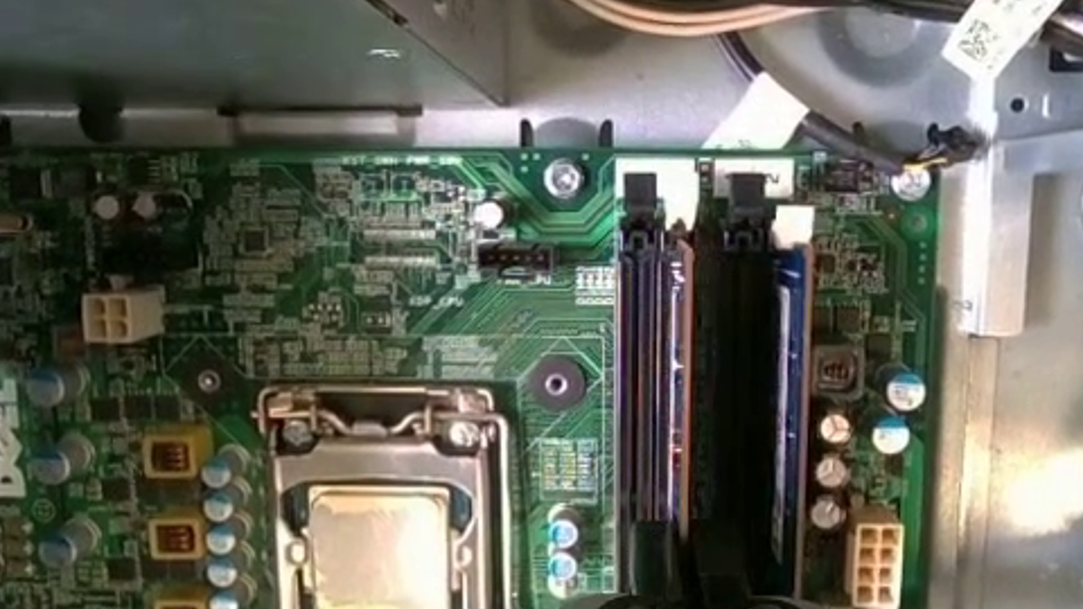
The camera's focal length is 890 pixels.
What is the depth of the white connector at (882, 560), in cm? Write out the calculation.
Physical span ~ 1.2 cm
Edge pixels: (848, 559), (902, 561)
Span in pixels = sqrt((902 - 848)**2 + (561 - 559)**2) = 54 px
Depth = focal length * physical span / span in pixels = 890 * 1.2 / 54 = 19.8 cm
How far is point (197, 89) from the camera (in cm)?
16.3
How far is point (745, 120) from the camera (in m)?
0.188
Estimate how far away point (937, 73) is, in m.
0.192
